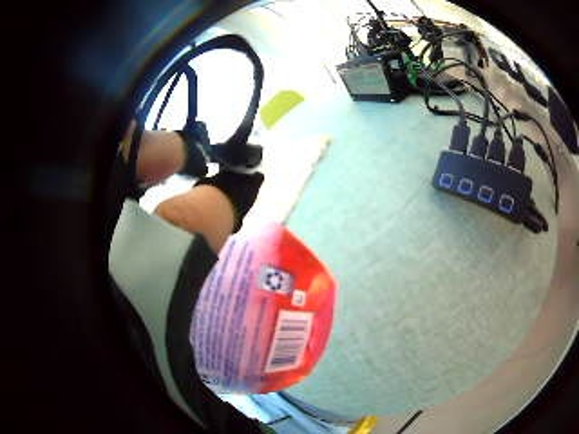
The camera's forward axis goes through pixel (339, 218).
Query: How far into the scene is pixel (406, 230), counting from the camera?
Result: 142 mm.
Query: Can you tell how far pixel (397, 132) is from the camera?
Result: 223 mm.
Query: What depth does the camera see pixel (322, 183) at?
Result: 234 mm.
Query: Which is more close to camera, pixel (382, 210) or pixel (398, 254)?
Result: Pixel (398, 254).
Query: What depth does the camera see pixel (359, 339) at?
Result: 109 mm.
Query: How far is pixel (326, 181) from where the picture was taken?
Result: 232 mm.
Query: What's the straight distance from pixel (397, 132) over to pixel (359, 339)?
Result: 303 mm.
